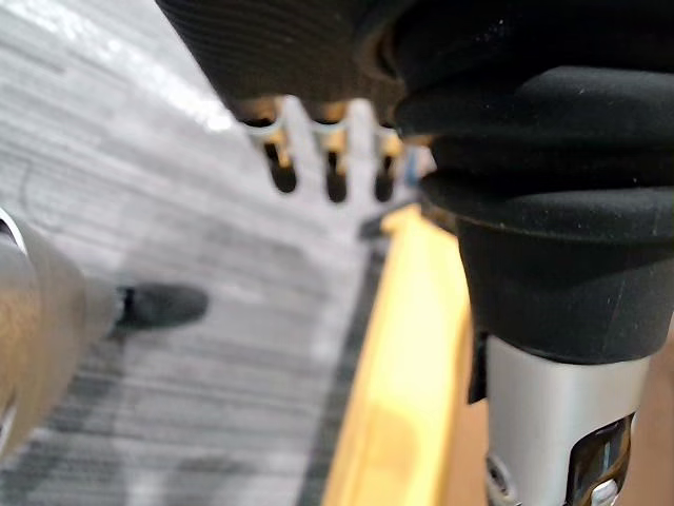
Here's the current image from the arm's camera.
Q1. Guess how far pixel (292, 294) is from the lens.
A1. Roughly 56.7 cm.

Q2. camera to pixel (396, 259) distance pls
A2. About 47.9 cm.

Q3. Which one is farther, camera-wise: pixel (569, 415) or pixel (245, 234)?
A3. Pixel (245, 234), it's more distant.

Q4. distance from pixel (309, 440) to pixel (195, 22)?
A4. It comes to 60.3 cm.

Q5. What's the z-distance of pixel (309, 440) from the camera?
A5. That's 55.3 cm.

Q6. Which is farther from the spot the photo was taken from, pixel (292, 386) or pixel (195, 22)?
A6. That's pixel (292, 386).

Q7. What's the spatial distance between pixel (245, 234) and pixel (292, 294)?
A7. Roughly 13.2 cm.

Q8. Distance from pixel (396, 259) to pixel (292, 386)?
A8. I get 28.5 cm.

